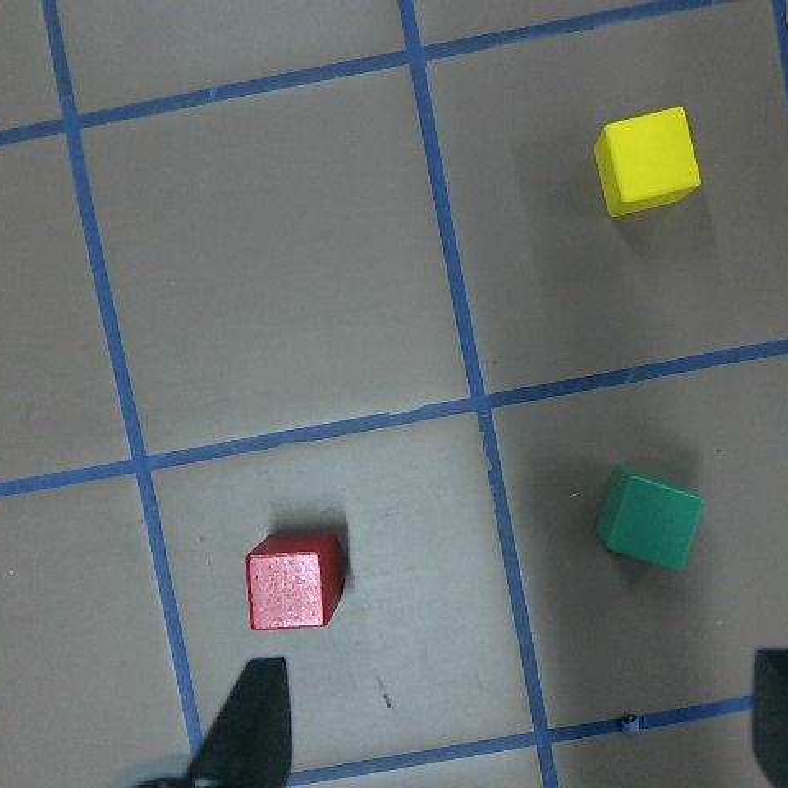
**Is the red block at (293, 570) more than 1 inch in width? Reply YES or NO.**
YES

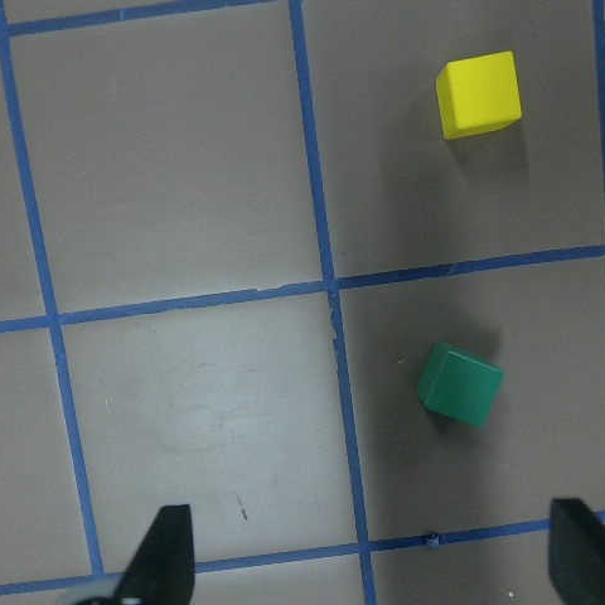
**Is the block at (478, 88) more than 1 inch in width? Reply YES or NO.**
YES

